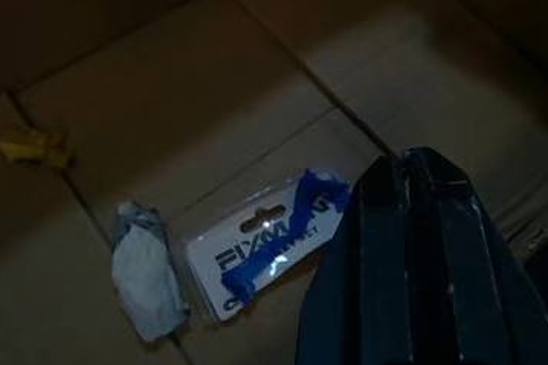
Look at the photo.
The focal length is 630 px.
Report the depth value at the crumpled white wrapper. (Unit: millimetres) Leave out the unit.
326

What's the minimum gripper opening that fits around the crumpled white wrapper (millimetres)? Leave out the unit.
30

